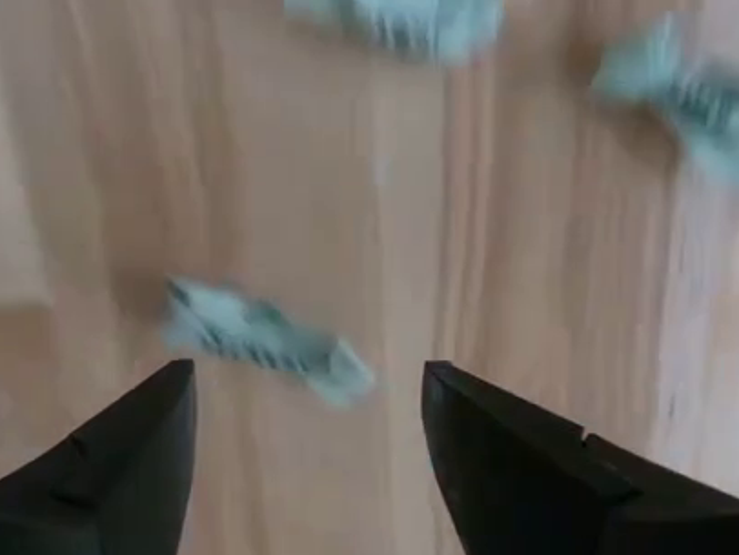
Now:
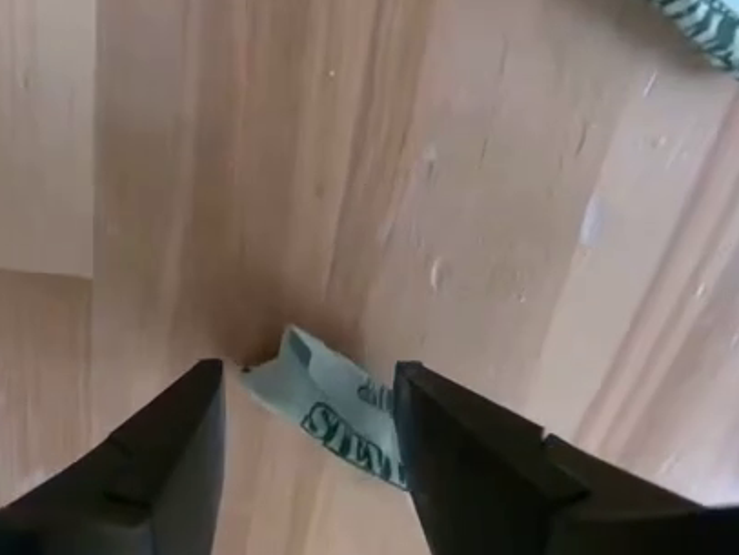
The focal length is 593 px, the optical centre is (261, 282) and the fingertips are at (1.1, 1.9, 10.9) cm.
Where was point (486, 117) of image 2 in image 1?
[278, 117]
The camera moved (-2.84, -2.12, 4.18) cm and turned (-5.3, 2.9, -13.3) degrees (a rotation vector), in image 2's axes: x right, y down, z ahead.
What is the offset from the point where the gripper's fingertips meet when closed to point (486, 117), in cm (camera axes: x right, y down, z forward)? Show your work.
In image 1: (278, 117)
Lens distortion: small
Without the rotation = (278, 117) rotated by (5.3, -2.9, 13.3) degrees = (293, 62)
Disparity in x = 293 − 486 = -193 px
Pixels from centre = 293 − 261 = 32 px
Depth = (focal length × move right − pixels from centre × move ahead) ÷ disparity = (593 × (-2.84) − 32 × 4.18) ÷ (-193) = (-1684.12 − 133.76) ÷ (-193) = -1817.88 ÷ (-193) = 9.4 cm
Right of the camera = (x − centre x) × depth ÷ focal length = (486 − 261) × 9.4 ÷ 593 = 3.6 cm
Down from the camera = (y − centre y) × depth ÷ focal length = (117 − 282) × 9.4 ÷ 593 = -2.6 cm
From the fingertips = (right, down, depth) − fingertips = (3.6, -2.6, 9.4) − (1.1, 1.9, 10.9) = (2.5, -4.5, -1.5) cm
Between the fingers? no
